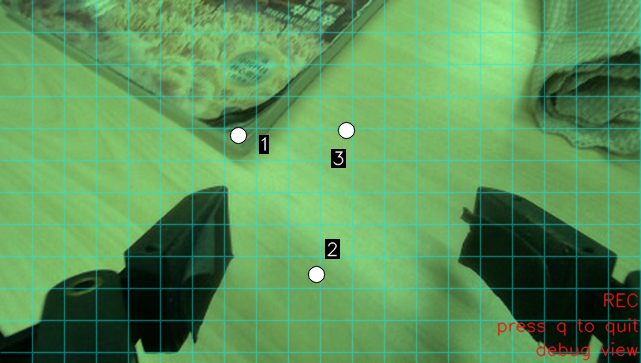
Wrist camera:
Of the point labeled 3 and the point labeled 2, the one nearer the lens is the point labeled 2.
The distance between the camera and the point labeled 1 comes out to 5.3 in.
